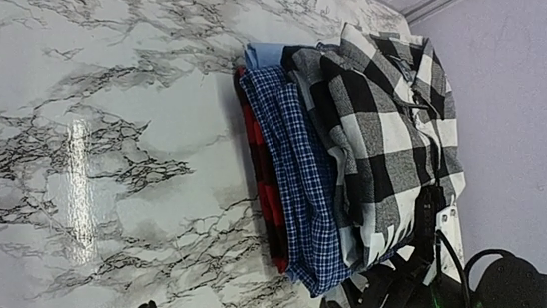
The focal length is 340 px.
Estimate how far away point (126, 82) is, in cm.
28.5
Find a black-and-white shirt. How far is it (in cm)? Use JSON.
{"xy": [376, 95], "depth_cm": 26.3}
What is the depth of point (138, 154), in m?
0.274
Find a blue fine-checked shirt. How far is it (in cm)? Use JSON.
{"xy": [305, 170], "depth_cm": 25.8}
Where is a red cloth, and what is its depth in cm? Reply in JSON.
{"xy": [262, 160], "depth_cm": 31.8}
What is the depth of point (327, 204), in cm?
25.1
